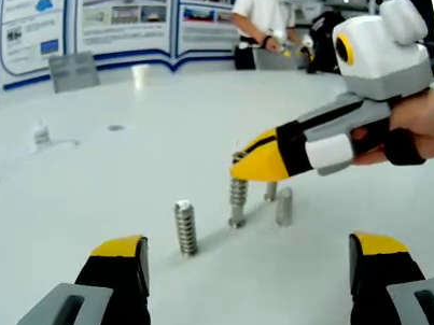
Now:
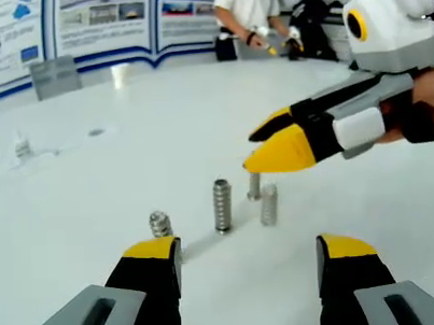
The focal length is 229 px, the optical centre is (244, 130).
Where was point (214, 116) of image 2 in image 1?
[233, 121]
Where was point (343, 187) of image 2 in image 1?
[355, 195]
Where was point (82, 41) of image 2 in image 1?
[103, 39]
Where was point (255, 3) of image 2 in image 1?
[274, 14]
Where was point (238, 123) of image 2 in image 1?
[256, 128]
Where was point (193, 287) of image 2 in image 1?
[205, 281]
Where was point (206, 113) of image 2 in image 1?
[224, 117]
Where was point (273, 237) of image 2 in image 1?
[286, 236]
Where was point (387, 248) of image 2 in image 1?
hidden
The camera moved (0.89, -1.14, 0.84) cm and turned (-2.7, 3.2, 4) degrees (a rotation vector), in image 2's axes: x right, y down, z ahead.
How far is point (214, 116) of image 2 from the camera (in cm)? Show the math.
Match in image 1: (233, 121)
Lens distortion: small
Corrected for the turn = (233, 121) rotated by (2.7, -3.2, -4) degrees = (219, 111)
Shift in x = 219 - 214 = 5 px, too small to triangulate
Depth by eye ≈ 48.5 cm
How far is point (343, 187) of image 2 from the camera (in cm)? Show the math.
Match in image 1: (355, 195)
Lens distortion: too large to triangulate
Depth by eye ≈ 26.7 cm
